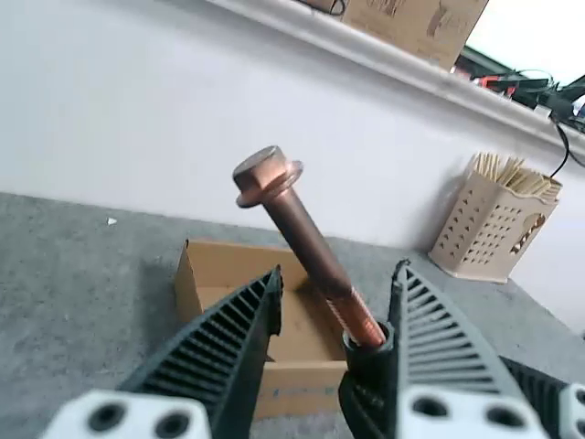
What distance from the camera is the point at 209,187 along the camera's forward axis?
1.663ft

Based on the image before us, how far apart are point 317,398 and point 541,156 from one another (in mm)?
631

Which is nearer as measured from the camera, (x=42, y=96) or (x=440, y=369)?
(x=440, y=369)

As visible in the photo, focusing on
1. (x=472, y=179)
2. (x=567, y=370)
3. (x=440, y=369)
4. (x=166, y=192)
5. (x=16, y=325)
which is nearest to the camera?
(x=440, y=369)

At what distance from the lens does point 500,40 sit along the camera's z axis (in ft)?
3.027

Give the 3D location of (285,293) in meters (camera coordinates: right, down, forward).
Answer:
(-0.008, 0.079, 0.443)

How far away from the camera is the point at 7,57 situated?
0.367 meters

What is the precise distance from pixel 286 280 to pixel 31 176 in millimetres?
283

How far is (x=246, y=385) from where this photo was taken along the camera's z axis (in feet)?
0.331

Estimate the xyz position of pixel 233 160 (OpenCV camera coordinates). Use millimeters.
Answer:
(-72, -72, 501)

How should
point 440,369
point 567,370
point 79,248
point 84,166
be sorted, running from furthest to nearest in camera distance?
point 567,370 > point 84,166 > point 79,248 > point 440,369

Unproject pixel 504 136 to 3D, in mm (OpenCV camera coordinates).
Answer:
(334, -132, 655)

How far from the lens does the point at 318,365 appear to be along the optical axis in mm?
287

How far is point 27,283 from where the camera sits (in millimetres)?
327

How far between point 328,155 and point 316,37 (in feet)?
0.505

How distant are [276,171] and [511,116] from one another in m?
0.611

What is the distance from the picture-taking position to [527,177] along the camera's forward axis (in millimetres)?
648

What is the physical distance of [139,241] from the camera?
1.443 feet

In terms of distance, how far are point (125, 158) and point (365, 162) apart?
31.0 centimetres

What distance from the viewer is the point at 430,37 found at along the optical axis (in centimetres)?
46.0

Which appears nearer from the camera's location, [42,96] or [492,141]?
[42,96]

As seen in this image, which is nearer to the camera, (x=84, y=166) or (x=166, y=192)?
(x=84, y=166)

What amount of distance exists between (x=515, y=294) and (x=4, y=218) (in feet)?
2.522
